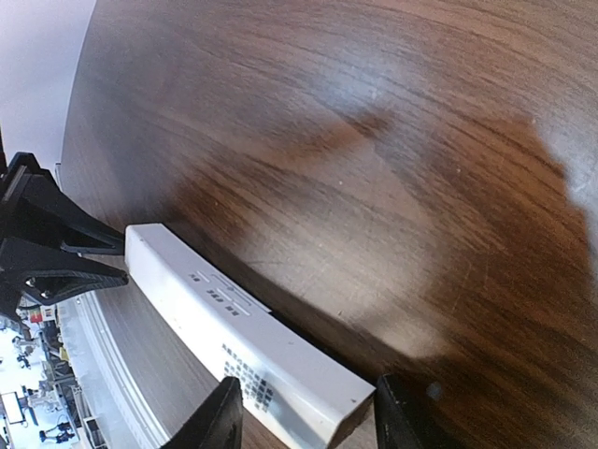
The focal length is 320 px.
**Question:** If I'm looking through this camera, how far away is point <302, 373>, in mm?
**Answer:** 90

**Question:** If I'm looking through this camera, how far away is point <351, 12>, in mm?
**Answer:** 93

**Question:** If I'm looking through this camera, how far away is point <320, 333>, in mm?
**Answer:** 109

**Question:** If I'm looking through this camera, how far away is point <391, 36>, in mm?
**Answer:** 85

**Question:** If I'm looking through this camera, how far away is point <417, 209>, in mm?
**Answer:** 86

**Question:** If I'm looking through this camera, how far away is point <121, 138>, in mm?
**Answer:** 231

